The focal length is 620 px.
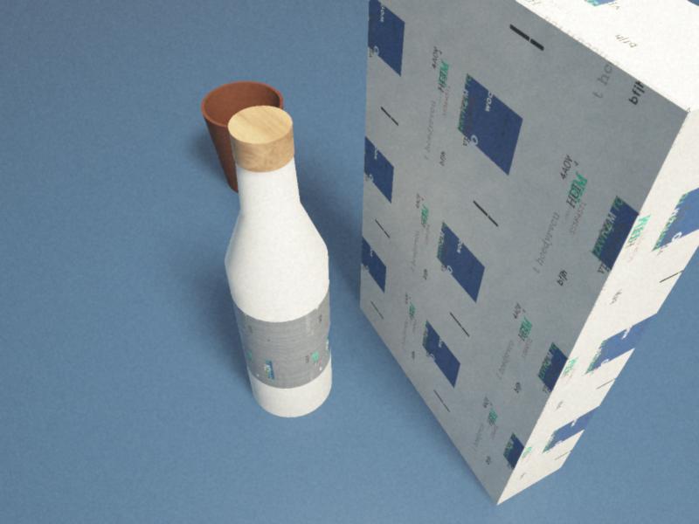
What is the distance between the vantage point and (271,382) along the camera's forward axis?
41.0 centimetres

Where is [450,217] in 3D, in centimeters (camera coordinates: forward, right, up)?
(32.1, 5.3, 2.3)

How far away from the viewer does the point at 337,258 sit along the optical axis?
0.55 metres

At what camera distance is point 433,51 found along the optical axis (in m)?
0.28

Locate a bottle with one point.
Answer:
(277, 270)

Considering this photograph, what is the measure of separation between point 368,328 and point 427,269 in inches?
5.52

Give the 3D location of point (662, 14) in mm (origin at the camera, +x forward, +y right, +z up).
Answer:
(214, 109, 86)

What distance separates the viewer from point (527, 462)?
1.191 ft

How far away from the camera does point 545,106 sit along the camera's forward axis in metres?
0.23

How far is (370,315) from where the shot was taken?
1.618 ft

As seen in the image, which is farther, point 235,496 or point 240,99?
point 240,99

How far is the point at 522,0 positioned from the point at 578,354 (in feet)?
0.49

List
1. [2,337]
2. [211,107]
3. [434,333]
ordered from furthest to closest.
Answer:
[211,107] > [2,337] > [434,333]

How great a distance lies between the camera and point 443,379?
40.5 cm

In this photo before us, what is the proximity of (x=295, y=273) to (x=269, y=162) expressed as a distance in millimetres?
72

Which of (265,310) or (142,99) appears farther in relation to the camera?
(142,99)

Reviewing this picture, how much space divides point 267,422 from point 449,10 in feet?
0.99

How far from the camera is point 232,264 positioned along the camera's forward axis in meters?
0.34
